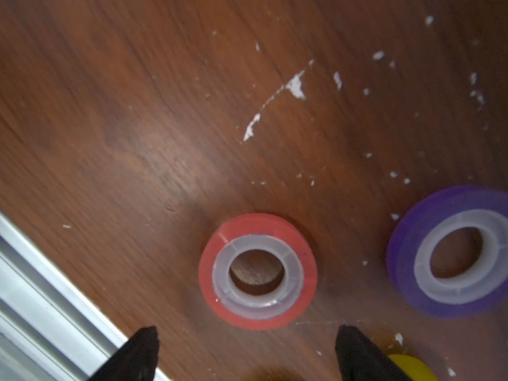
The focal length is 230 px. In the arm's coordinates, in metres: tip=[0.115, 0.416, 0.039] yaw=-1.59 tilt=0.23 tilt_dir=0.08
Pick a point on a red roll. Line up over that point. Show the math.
Red roll: pixel (258, 269)
Going straight down, the gripper lands at: (237, 316)
Error right in the picture ≈ 0.010 m
Error up in the picture ≈ 0.020 m
Picture right, in the arm's axes = (cos(yaw), sin(yaw)) = (cos(-1.59), sin(-1.59)) = (-0.019, -1.000)
Picture up, in the arm's axes = (-sin(yaw), cos(yaw)) = (1.000, -0.019)
Move = error right × picture right + error up × picture up = 0.010 × (-0.019, -1.000) + 0.020 × (1.000, -0.019) = (0.020, -0.010) m
New position = tip + move = (0.115, 0.416) + (0.020, -0.010) = (0.135, 0.406) m
Length of the move = √(0.020² + (-0.010)²) = 0.022 m
Lined up before moving (within 0.02 m)? 0.022 ≥ 0.02, so no
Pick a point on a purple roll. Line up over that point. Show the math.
Purple roll: pixel (463, 251)
Going straight down, the gripper lands at: (237, 316)
Error right in the picture ≈ 0.102 m
Error up in the picture ≈ 0.030 m
Picture right, in the arm's axes = (cos(yaw), sin(yaw)) = (cos(-1.59), sin(-1.59)) = (-0.019, -1.000)
Picture up, in the arm's axes = (-sin(yaw), cos(yaw)) = (1.000, -0.019)
Move = error right × picture right + error up × picture up = 0.102 × (-0.019, -1.000) + 0.030 × (1.000, -0.019) = (0.028, -0.103) m
New position = tip + move = (0.115, 0.416) + (0.028, -0.103) = (0.143, 0.313) m
Length of the move = √(0.028² + (-0.103)²) = 0.107 m
Lined up before moving (within 0.02 m)? 0.107 ≥ 0.02, so no
